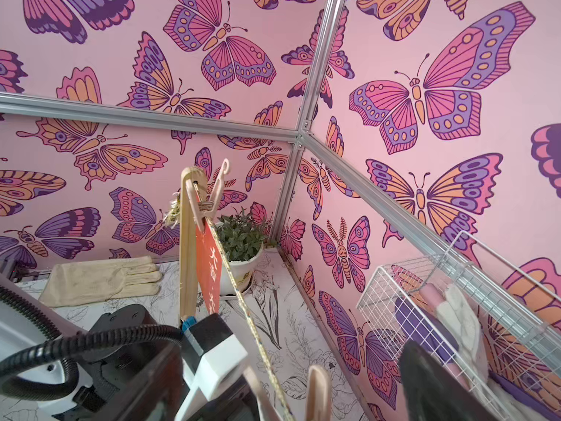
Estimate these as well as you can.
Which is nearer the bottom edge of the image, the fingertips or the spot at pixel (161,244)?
the fingertips

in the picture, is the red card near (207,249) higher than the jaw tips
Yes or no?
yes

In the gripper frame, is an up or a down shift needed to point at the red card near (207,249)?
down

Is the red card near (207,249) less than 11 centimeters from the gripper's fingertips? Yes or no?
no

